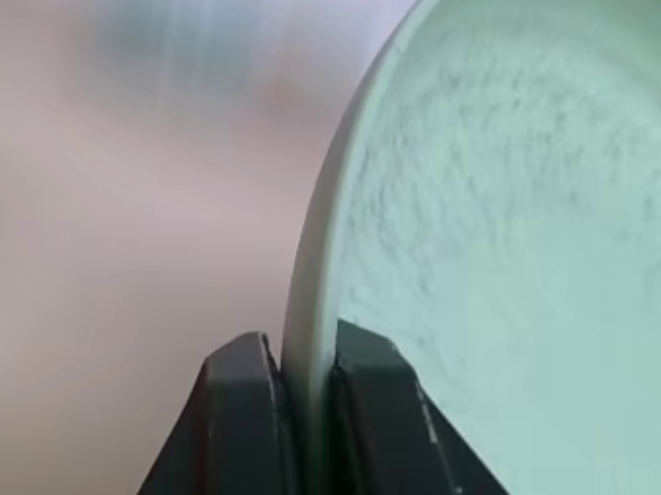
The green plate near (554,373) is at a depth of 152 mm.
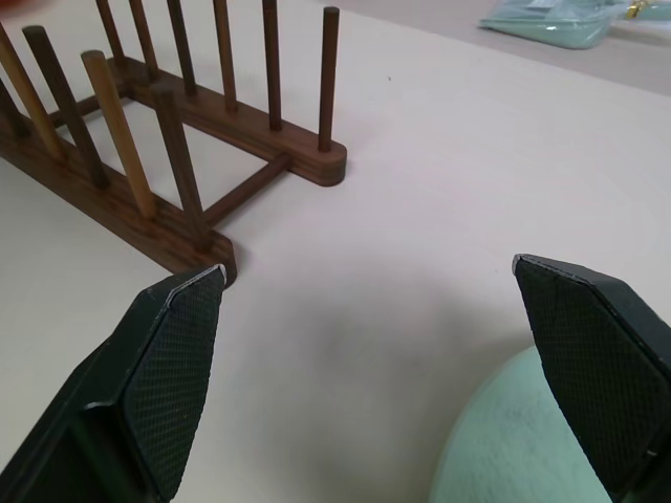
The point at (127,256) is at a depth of 208 mm.
